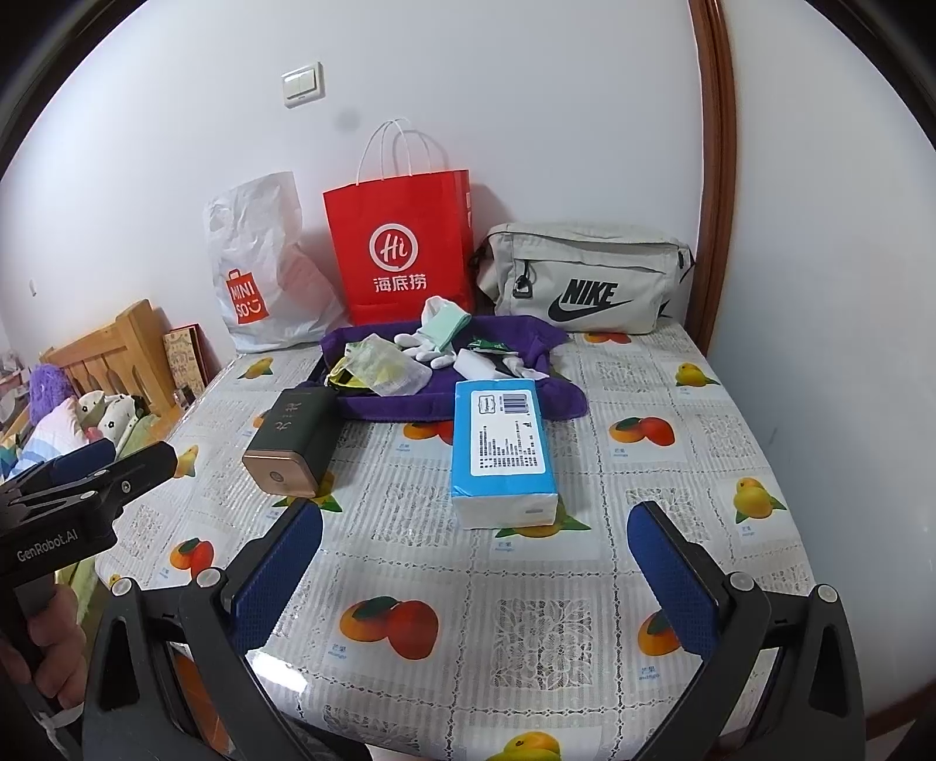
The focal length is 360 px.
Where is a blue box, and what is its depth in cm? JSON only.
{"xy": [502, 469], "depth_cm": 30.1}
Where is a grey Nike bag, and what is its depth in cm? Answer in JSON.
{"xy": [573, 276], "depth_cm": 54.1}
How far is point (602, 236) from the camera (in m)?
0.535
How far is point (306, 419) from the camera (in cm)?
36.2
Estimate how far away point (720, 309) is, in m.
0.625
